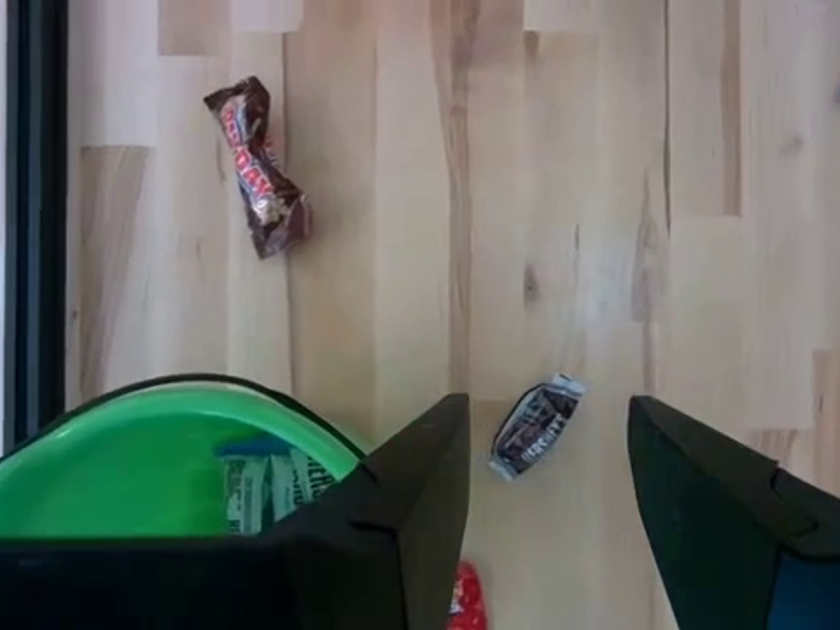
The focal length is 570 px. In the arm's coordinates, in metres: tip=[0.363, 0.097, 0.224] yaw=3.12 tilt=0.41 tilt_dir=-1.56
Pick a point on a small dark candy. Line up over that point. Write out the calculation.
Small dark candy: at (536, 424)
Spot straight below the gripper: (524, 374)
Error right in the picture: about 0.006 m
Error up in the picture: about -0.028 m
Picture right, in the arm's axes = (cos(yaw), sin(yaw)) = (cos(3.12), sin(3.12)) = (-1.000, 0.022)
Picture up, in the arm's axes = (-sin(yaw), cos(yaw)) = (-0.022, -1.000)
Move = error right * picture right + error up * picture up = 0.006 * (-1.000, 0.022) + (-0.028) * (-0.022, -1.000) = (-0.005, 0.028) m
Goal = tip + move = (0.363, 0.097) + (-0.005, 0.028) = (0.358, 0.125) m
Distance to move = sqrt((-0.005)^2 + 0.028^2) = 0.028 m
Lined up before moving (within 0.02 m)? 0.028 >= 0.02, so no
